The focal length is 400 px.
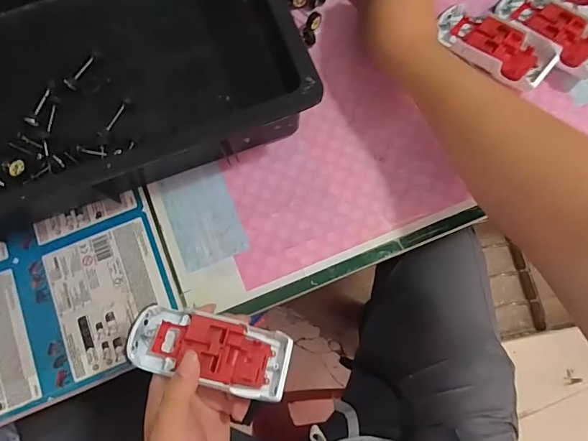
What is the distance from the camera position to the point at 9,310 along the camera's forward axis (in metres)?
0.402

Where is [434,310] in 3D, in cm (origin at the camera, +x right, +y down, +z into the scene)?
(18.6, 11.9, 53.0)

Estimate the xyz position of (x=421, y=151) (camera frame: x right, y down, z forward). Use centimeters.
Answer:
(13.6, -7.3, 42.8)

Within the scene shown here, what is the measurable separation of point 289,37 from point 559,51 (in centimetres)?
28.4

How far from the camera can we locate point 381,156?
432mm

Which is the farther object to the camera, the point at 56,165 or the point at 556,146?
the point at 56,165

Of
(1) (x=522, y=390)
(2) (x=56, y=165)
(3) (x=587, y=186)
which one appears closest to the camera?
(3) (x=587, y=186)

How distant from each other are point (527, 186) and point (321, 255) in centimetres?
19.3

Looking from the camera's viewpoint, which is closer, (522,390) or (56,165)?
(56,165)

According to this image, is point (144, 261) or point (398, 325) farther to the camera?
point (398, 325)

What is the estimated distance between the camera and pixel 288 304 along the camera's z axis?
1.101 meters

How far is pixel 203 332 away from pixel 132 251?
140mm

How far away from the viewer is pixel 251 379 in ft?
1.074

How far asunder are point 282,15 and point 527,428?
1.132 m

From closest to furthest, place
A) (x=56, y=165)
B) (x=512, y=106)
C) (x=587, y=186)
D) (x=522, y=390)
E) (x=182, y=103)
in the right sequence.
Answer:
(x=587, y=186) < (x=512, y=106) < (x=56, y=165) < (x=182, y=103) < (x=522, y=390)

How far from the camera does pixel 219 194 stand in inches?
16.90

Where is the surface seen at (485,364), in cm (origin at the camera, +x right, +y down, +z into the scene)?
(23.3, 17.5, 48.8)

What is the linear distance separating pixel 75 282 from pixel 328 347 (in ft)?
2.552

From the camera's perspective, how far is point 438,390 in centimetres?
47.7

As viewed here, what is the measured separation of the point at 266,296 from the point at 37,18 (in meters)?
0.427

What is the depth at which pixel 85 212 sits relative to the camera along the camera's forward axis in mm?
427

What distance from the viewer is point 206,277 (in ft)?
1.341

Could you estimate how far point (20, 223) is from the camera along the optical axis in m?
0.419
